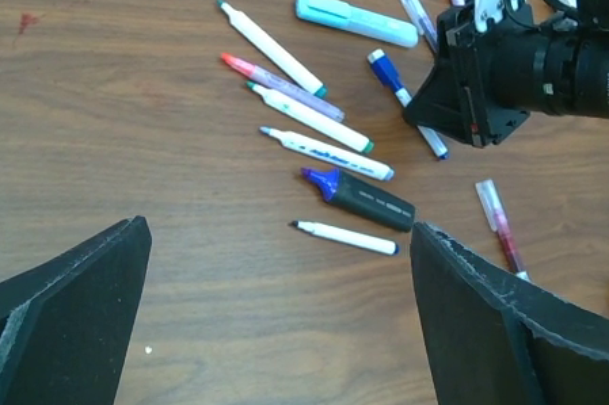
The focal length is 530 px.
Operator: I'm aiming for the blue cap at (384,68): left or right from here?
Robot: Right.
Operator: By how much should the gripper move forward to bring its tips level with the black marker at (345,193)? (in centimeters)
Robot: 15.0 cm.
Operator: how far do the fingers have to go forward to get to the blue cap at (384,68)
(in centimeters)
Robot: 26.8 cm.
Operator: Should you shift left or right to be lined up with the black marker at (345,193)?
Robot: Right.
